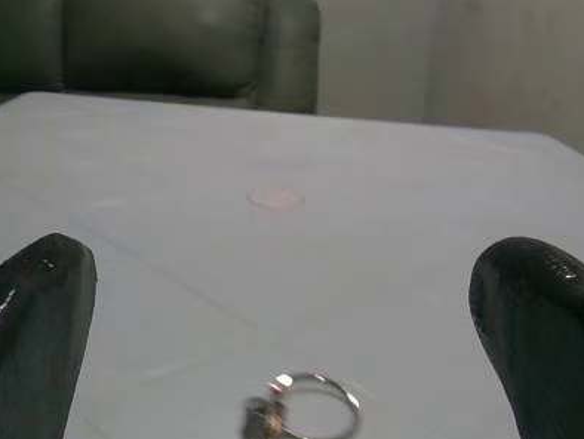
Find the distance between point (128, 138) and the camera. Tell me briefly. In camera coordinates, point (128, 138) has a depth of 0.773 m.
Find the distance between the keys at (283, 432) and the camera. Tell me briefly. In camera coordinates, the keys at (283, 432) has a depth of 0.249 m.
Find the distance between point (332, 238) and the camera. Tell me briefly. In camera coordinates, point (332, 238) has a depth of 0.454 m.
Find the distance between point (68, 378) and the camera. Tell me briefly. In camera coordinates, point (68, 378) has a depth of 0.086 m.
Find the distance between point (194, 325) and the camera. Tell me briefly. In camera coordinates, point (194, 325) has a depth of 0.324 m.
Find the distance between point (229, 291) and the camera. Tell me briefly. In camera coordinates, point (229, 291) has a depth of 0.364 m.
